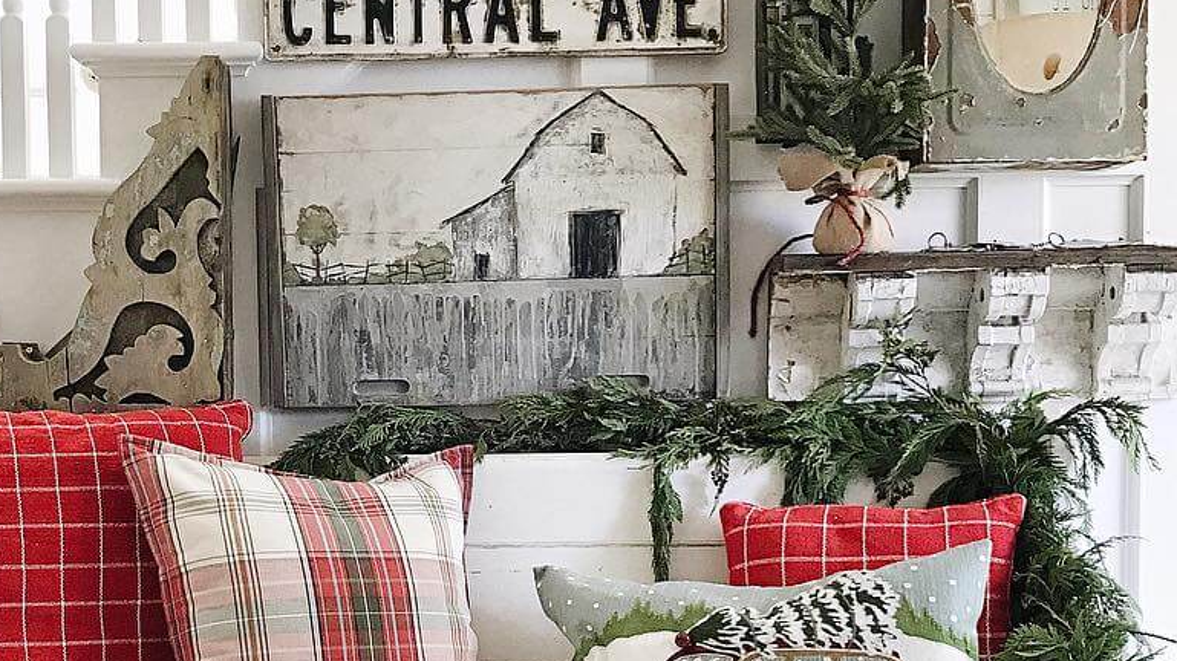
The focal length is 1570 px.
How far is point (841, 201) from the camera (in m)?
2.693
